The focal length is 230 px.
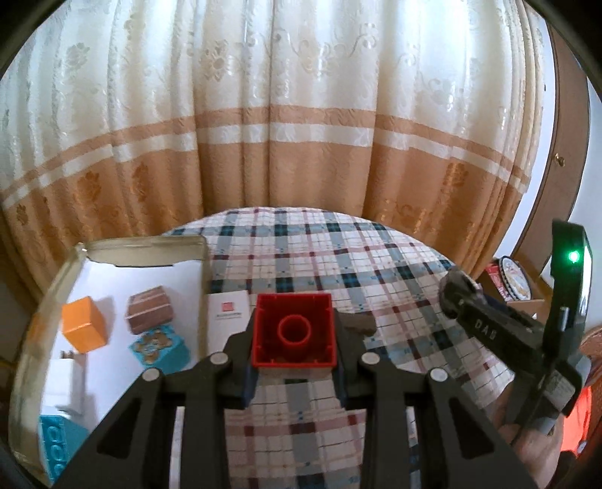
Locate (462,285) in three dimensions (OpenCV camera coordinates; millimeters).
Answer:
(164, 27, 180)

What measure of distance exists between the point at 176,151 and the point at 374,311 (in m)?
0.427

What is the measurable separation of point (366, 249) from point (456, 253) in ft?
1.525

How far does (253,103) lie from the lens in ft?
1.056

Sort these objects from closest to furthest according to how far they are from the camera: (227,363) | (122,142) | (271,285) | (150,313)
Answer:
(227,363)
(150,313)
(271,285)
(122,142)

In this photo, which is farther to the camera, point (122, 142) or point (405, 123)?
point (405, 123)

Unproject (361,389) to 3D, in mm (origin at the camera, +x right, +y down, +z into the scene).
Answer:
(23, 44, 66)

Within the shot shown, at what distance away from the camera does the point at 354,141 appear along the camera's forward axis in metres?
0.348

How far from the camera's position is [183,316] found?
212mm

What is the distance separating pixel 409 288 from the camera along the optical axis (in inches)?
10.53

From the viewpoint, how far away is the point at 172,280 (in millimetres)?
248

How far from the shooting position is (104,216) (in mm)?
438

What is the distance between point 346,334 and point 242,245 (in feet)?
0.831

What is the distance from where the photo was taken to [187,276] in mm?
256

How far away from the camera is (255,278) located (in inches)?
10.90

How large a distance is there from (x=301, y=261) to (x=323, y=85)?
0.302 metres

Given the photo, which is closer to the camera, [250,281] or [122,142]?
[250,281]
